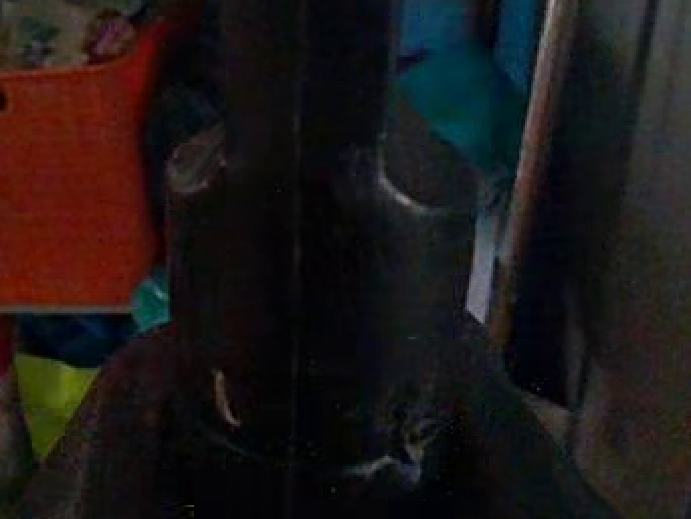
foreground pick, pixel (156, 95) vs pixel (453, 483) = pixel (453, 483)
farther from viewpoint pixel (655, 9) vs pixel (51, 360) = pixel (51, 360)
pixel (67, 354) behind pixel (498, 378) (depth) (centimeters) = 66.6
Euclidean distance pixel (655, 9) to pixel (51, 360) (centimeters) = 56.4
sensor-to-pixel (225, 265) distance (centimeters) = 5.9
